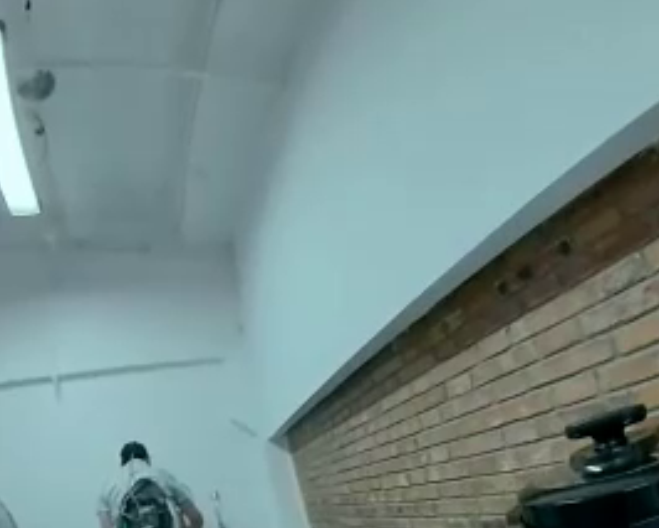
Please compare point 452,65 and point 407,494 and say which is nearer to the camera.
Point 452,65
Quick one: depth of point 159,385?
2.81 m
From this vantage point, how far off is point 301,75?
2.02 m
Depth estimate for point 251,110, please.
2.51 m
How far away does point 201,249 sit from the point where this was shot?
3.63 m
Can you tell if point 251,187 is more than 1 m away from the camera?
Yes
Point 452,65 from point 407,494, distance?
1.34 m
